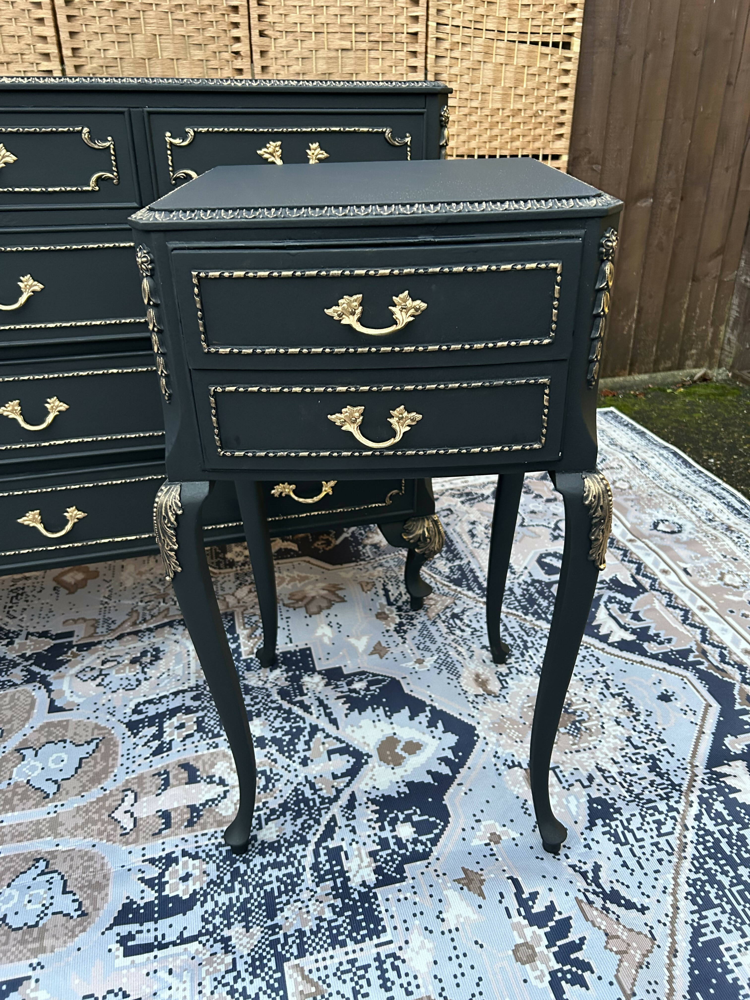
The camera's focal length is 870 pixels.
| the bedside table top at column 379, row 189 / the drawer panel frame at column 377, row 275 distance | 0.114 m |
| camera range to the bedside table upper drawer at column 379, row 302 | 0.734 m |
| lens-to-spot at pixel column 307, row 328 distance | 0.742 m |
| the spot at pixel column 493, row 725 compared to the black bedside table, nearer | The black bedside table |
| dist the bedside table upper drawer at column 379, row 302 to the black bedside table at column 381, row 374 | 0.064 m |
